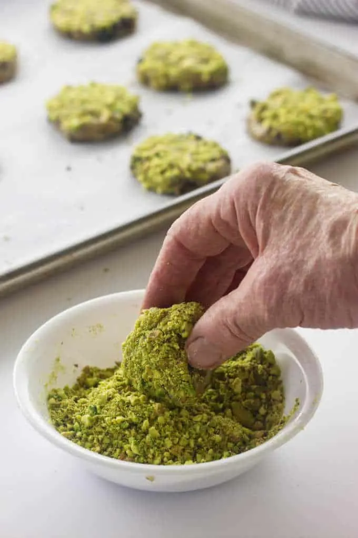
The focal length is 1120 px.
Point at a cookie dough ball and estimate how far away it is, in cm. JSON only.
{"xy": [163, 354], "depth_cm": 53.3}
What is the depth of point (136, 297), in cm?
58.8
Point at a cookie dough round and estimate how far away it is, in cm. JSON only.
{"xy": [179, 163], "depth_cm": 80.4}
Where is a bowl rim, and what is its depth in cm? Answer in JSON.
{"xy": [152, 468], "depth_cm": 49.4}
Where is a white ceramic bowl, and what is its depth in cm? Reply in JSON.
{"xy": [103, 349], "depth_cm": 59.0}
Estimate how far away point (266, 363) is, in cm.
56.3
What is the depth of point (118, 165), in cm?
84.2
